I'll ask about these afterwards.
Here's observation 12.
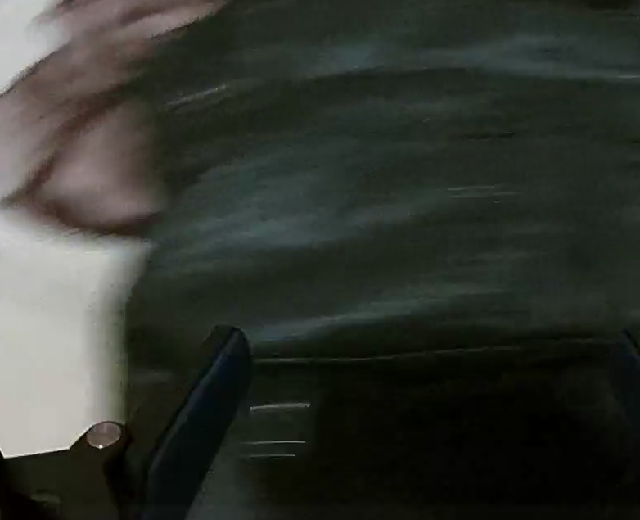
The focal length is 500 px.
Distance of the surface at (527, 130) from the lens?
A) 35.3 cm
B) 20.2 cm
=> B)
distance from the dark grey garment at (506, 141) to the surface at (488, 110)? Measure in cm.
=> 1.7 cm.
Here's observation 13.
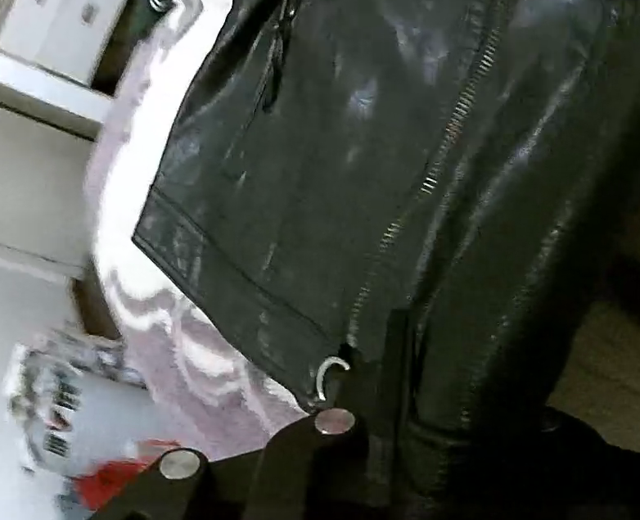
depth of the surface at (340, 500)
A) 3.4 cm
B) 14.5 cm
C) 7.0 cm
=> C)
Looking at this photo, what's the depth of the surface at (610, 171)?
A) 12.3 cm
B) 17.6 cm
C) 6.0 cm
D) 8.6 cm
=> C)
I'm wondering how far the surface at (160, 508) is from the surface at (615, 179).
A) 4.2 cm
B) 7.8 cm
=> B)
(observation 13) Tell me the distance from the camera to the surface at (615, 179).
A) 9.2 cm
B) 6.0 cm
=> B)
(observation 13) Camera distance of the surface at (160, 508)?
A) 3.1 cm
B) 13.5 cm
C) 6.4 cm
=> C)
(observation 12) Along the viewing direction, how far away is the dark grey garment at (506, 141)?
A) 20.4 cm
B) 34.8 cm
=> A)
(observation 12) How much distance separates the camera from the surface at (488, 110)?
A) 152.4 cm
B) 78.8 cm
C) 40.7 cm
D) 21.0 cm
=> D)
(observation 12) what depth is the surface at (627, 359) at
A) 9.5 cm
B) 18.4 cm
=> A)
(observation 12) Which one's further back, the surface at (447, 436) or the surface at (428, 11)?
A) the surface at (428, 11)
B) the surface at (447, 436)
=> A)
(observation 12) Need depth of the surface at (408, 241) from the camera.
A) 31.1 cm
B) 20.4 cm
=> B)
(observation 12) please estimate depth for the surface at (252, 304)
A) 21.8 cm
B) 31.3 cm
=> A)
